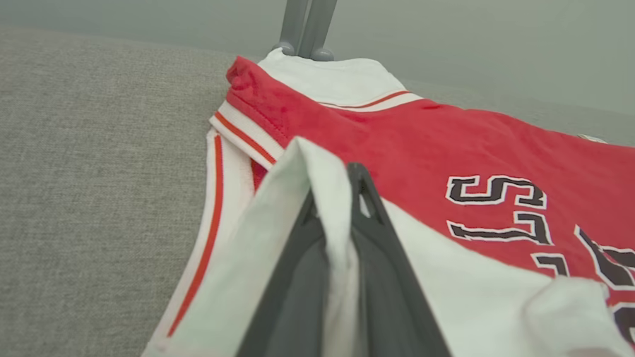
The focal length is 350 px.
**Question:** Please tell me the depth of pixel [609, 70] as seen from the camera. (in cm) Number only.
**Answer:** 74.8

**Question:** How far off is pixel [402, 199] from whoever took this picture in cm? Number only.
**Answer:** 18.8

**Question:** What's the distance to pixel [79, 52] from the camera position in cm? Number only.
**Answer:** 22.3

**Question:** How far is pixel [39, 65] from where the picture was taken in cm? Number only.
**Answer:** 20.3

